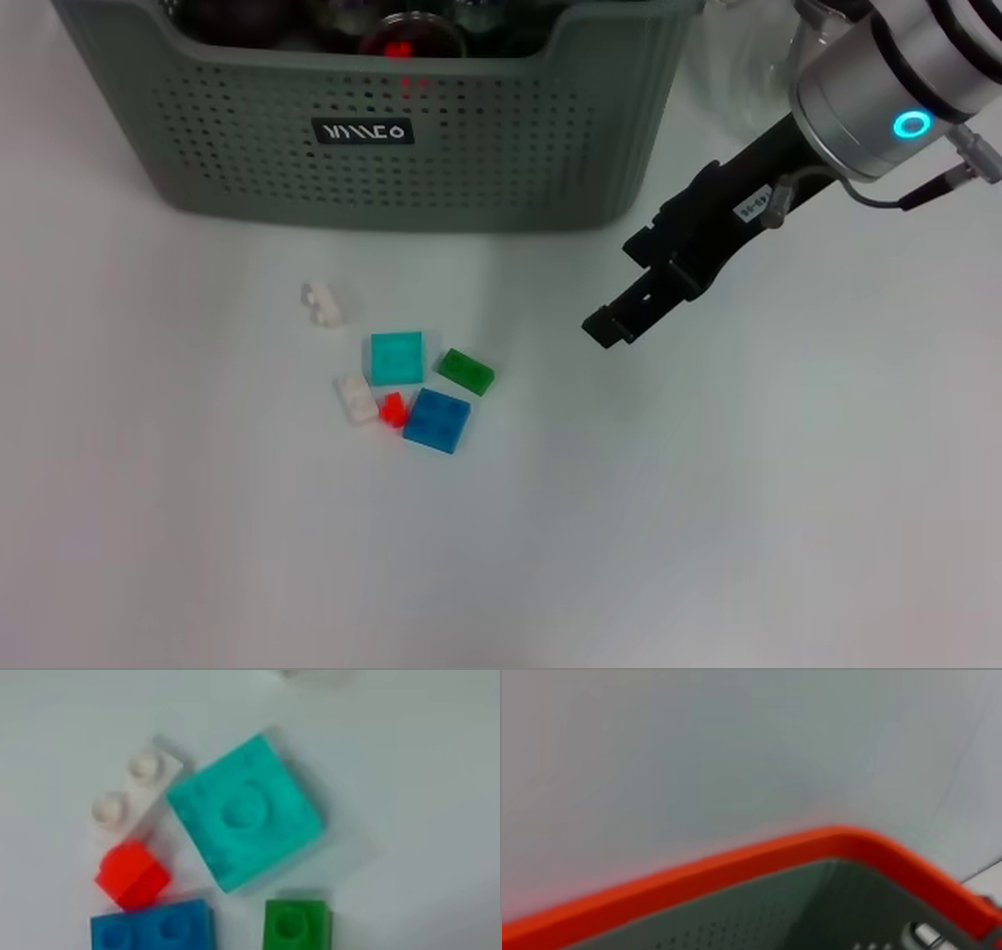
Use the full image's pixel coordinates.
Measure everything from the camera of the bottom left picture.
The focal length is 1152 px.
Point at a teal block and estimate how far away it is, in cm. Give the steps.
Position in the image: (245, 808)
Edges: (216, 761), (281, 868)
Size in pixels = √((281 − 216)² + (868 − 761)²) = 125 px
True size ≈ 3.4 cm
Distance = focal length × true size / size in pixels = 1152 × 3.4 / 125 = 31.3 cm
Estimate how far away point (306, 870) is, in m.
0.304
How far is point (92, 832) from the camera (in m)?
0.322
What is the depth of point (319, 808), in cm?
31.1
